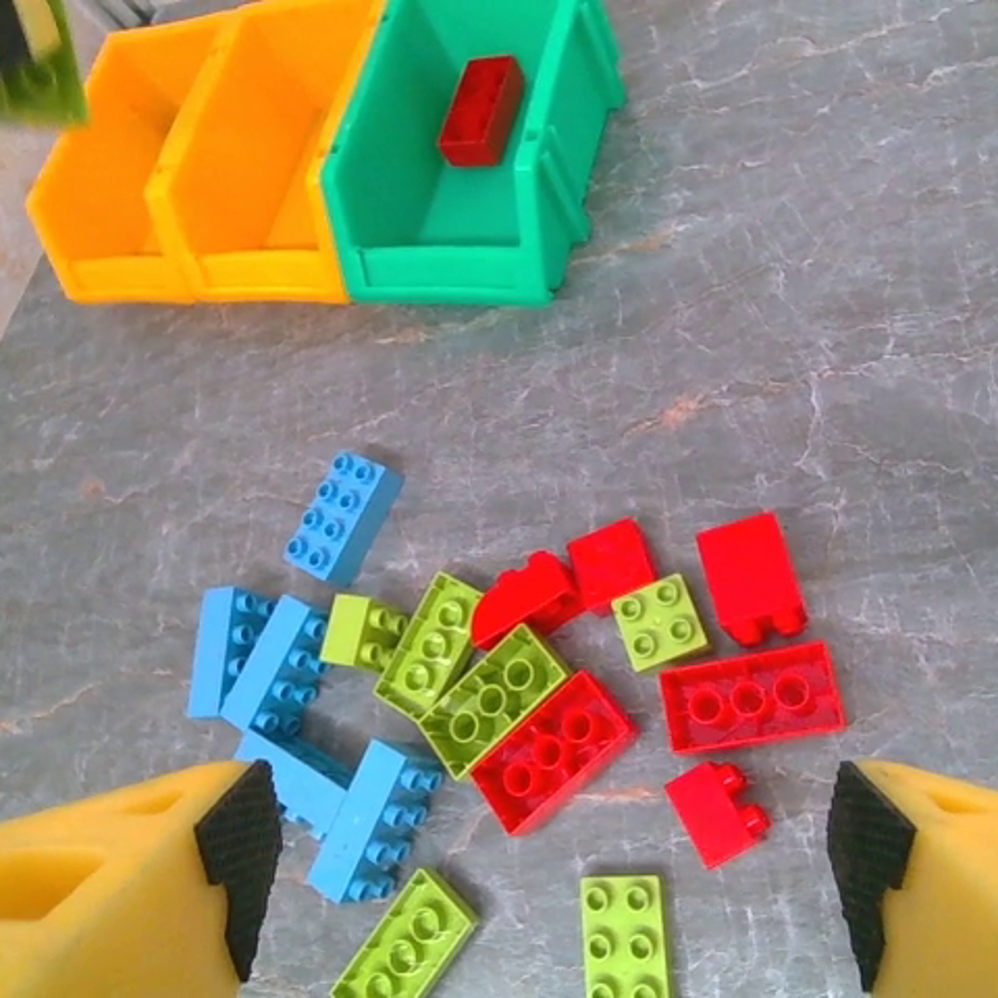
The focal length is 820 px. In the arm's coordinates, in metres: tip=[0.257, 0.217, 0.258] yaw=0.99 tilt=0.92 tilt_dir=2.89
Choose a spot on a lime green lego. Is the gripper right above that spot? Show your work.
Lime green lego: at (658, 618)
Where the gripper would land: (809, 823)
Offset right in the picture: about -0.047 m
Offset up in the picture: about 0.077 m
Picture right, in the arm's axes = (cos(yaw), sin(yaw)) = (cos(0.99), sin(0.99)) = (0.549, 0.836)
Picture up, in the arm's axes = (-sin(yaw), cos(yaw)) = (-0.836, 0.549)
Move = offset right * picture right + offset up * picture up = -0.047 * (0.549, 0.836) + 0.077 * (-0.836, 0.549) = (-0.090, 0.003) m
Target = tip + move = (0.257, 0.217) + (-0.090, 0.003) = (0.167, 0.220) m
Length of the move = sqrt((-0.090)^2 + 0.003^2) = 0.090 m
Lined up (within 0.02 m)? 0.090 >= 0.02, so no
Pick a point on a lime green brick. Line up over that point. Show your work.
Lime green brick: at (626, 947)
Where the gripper would land: (809, 823)
Offset right in the picture: about -0.068 m
Offset up in the picture: about -0.042 m
Picture right, in the arm's axes = (cos(yaw), sin(yaw)) = (cos(0.99), sin(0.99)) = (0.549, 0.836)
Picture up, in the arm's axes = (-sin(yaw), cos(yaw)) = (-0.836, 0.549)
Move = offset right * picture right + offset up * picture up = -0.068 * (0.549, 0.836) + (-0.042) * (-0.836, 0.549) = (-0.002, -0.080) m
Target = tip + move = (0.257, 0.217) + (-0.002, -0.080) = (0.255, 0.137) m
Length of the move = sqrt((-0.002)^2 + (-0.080)^2) = 0.080 m
Lined up already (within 0.02 m)? 0.080 >= 0.02, so no
